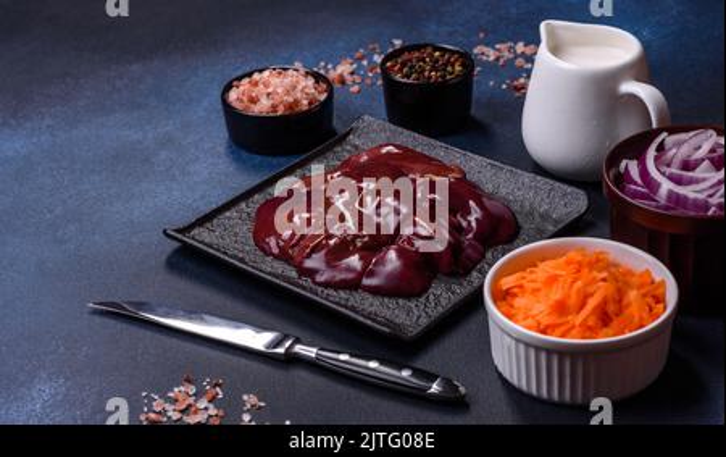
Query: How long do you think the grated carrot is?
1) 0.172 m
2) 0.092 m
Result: 2)
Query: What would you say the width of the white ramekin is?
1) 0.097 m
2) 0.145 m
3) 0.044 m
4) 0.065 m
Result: 1)
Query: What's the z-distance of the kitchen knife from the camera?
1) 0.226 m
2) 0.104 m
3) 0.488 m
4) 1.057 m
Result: 4)
